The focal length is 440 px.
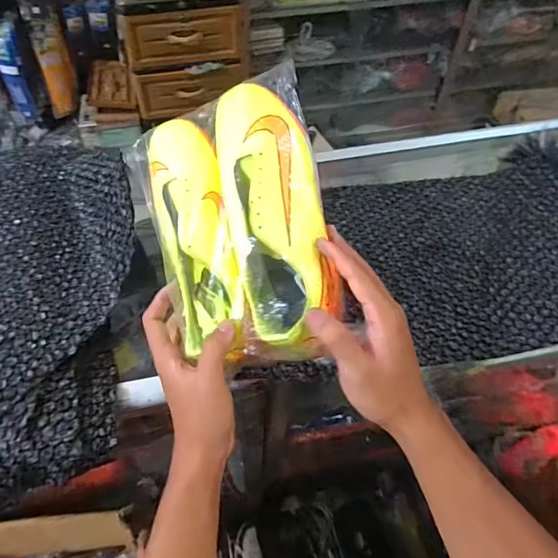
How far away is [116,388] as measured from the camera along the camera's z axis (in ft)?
1.644

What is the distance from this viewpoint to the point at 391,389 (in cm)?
36.5

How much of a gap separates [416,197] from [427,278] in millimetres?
156

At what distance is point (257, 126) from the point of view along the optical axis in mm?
422

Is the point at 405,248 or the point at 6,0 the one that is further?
the point at 6,0

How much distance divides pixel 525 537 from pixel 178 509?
268 mm

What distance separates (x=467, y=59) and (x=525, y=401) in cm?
148.8

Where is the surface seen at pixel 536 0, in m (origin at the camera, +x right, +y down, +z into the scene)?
(1.129, -1.238, 1.914)

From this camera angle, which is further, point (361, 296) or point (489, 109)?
point (489, 109)

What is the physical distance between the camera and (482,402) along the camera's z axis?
1450mm

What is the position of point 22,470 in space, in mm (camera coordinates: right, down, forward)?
(-251, 184, 432)

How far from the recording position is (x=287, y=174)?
0.419 metres

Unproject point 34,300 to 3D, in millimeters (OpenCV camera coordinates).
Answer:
(-292, 24, 503)

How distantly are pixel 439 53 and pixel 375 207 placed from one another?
167.9 cm

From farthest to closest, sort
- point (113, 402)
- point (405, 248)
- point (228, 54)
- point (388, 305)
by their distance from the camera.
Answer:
point (228, 54) > point (405, 248) > point (113, 402) > point (388, 305)

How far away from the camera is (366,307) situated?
1.255 ft

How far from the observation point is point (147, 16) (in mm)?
1357

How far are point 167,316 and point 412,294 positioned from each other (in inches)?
13.56

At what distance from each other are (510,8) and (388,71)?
590mm

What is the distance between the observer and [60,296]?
0.515 m

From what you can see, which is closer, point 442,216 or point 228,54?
point 442,216

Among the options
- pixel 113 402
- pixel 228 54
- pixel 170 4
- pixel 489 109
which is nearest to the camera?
pixel 113 402

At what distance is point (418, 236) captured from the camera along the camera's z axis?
674 mm
